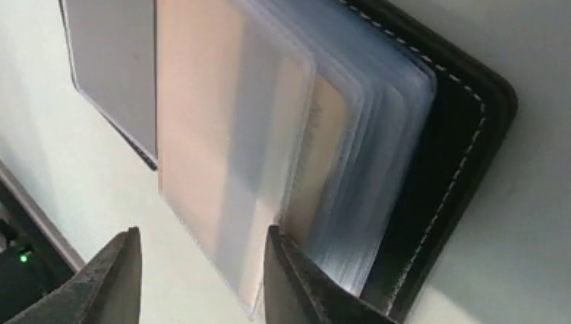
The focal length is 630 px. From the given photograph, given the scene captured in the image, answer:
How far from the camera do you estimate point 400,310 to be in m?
0.141

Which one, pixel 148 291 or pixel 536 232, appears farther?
pixel 148 291

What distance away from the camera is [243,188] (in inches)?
6.07

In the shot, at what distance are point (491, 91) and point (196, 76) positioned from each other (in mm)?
73

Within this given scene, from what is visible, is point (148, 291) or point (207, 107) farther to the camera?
point (148, 291)

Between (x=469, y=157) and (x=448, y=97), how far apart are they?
11 millimetres

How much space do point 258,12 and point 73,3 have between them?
10.1cm

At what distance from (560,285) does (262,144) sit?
63 millimetres

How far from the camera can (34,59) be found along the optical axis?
0.286m

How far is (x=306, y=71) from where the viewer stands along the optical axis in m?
0.119

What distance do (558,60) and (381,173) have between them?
36mm

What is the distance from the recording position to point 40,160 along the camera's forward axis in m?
0.352

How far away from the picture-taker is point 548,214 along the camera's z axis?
110 millimetres

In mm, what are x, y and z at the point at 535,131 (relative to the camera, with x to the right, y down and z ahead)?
(39, -5, 106)

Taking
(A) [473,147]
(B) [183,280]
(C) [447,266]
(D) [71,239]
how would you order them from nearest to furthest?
(A) [473,147], (C) [447,266], (B) [183,280], (D) [71,239]

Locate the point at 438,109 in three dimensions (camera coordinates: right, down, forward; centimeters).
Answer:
(2.6, -0.9, 11.2)

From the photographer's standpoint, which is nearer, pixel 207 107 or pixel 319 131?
pixel 319 131

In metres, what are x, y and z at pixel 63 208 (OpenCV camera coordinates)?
(-0.131, 0.027, 0.357)

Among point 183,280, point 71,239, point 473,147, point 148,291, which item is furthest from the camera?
point 71,239

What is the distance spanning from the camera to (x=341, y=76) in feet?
0.368

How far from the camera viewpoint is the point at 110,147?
257mm

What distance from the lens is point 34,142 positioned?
347mm

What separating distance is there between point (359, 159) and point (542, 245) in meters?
0.034
